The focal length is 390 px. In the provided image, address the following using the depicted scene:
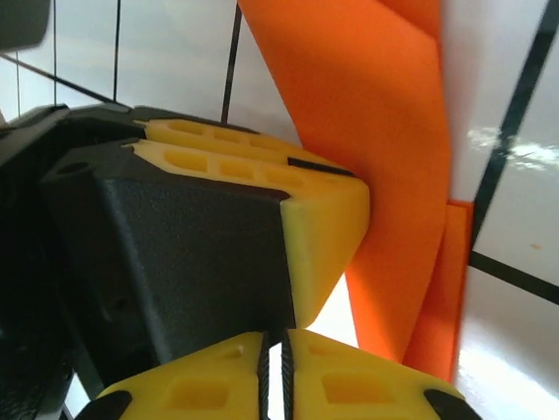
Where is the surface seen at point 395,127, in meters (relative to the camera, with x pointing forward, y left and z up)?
(0.104, -0.031, 0.022)

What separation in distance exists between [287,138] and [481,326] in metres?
0.080

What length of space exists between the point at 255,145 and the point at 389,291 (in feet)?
0.188

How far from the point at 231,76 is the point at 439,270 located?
4.00 inches

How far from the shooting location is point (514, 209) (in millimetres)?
91

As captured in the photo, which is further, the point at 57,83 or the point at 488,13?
the point at 57,83

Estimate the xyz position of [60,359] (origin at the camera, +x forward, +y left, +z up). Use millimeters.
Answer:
(83, 47, -32)

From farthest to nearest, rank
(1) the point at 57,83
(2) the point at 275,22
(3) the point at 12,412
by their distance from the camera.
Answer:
(1) the point at 57,83 → (2) the point at 275,22 → (3) the point at 12,412

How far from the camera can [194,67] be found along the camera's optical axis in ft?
0.542

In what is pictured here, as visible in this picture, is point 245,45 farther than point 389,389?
Yes

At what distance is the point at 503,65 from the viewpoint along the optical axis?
0.289 feet

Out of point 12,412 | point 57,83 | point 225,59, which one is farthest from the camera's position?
point 57,83

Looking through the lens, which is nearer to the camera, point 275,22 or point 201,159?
point 201,159

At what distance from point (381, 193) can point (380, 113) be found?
0.86 inches

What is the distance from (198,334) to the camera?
0.286ft

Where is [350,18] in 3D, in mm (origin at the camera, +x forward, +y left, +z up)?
(106, -19, 52)

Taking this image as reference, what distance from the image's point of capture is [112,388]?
6.5cm

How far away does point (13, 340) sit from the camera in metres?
0.064

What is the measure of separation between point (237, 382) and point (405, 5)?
9.5cm

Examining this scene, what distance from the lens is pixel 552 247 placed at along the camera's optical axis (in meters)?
0.087

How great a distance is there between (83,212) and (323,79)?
7.7cm

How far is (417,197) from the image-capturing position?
103mm

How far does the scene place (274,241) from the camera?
82 millimetres
